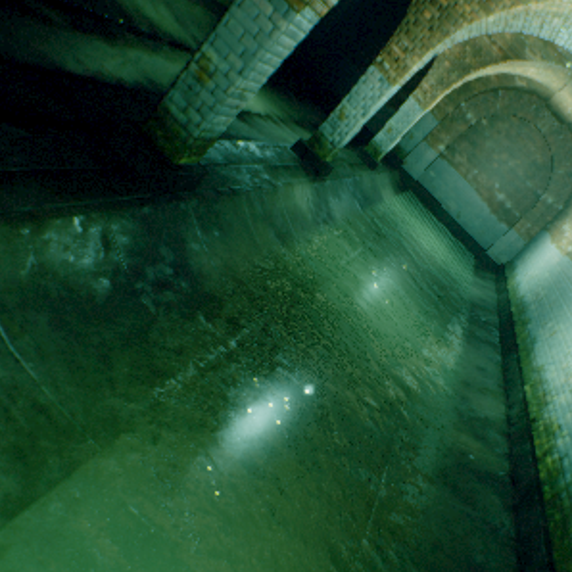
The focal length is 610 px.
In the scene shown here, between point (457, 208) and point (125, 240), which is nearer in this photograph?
point (125, 240)

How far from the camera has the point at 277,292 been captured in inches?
254

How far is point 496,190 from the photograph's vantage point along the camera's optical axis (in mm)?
18763

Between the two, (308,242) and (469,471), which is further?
(308,242)

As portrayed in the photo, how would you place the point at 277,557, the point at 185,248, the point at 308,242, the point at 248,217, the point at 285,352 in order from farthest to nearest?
1. the point at 308,242
2. the point at 248,217
3. the point at 285,352
4. the point at 185,248
5. the point at 277,557

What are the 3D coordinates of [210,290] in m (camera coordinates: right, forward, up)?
(-0.61, 5.42, -0.06)

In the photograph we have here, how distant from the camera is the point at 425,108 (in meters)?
14.1

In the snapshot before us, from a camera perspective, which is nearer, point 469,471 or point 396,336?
point 469,471

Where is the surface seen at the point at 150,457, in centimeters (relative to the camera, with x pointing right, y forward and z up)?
(-78, 374, -103)

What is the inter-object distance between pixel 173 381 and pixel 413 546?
7.39ft

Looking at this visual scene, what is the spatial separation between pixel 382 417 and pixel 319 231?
11.5 ft

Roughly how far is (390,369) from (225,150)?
330 cm

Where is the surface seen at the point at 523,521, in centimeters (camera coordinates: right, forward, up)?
(226, 542, -223)

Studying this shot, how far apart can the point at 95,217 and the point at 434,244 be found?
1350 cm

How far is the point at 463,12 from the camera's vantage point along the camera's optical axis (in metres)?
8.71

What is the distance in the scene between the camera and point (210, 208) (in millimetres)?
6065

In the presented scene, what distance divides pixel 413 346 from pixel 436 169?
38.6 feet

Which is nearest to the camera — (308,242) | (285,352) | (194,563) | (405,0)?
(194,563)

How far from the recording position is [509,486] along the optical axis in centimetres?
597

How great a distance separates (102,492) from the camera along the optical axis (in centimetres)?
334

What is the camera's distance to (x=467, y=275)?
1583 centimetres

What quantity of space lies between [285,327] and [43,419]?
3.30 meters

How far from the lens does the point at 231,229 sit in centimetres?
639
